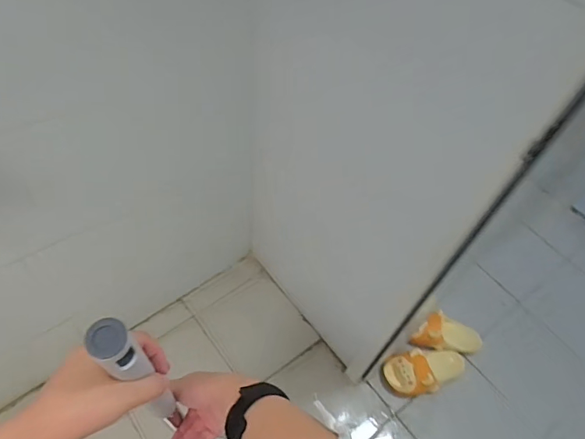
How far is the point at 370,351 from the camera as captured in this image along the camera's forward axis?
3.758 feet

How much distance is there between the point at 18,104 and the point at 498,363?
1588mm

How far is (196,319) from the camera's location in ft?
4.516

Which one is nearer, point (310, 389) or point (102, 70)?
point (102, 70)

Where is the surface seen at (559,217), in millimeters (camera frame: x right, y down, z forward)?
(906, -6, 1573)

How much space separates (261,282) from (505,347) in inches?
32.68

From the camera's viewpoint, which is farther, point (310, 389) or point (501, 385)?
point (501, 385)

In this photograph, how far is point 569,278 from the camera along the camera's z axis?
5.067 feet

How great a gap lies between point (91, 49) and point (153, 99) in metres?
0.197

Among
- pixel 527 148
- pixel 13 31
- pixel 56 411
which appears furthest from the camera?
pixel 13 31

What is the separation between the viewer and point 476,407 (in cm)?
125.2

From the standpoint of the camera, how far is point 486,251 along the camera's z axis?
1477 mm

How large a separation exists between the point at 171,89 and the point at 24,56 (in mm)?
372

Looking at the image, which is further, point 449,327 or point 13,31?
point 449,327

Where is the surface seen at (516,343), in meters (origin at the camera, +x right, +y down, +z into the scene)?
(0.723, 0.401, 1.481)

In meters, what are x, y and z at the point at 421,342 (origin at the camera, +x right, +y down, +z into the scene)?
(0.376, 0.360, 1.328)

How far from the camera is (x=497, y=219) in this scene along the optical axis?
1.417 meters

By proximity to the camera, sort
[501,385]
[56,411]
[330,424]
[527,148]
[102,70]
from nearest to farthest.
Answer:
1. [56,411]
2. [330,424]
3. [527,148]
4. [102,70]
5. [501,385]

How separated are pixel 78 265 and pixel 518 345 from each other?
1.361m

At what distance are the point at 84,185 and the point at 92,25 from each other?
402mm

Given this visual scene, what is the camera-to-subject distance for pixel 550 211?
157.7 centimetres

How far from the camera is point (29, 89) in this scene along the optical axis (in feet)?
3.310

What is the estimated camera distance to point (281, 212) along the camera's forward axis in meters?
1.225
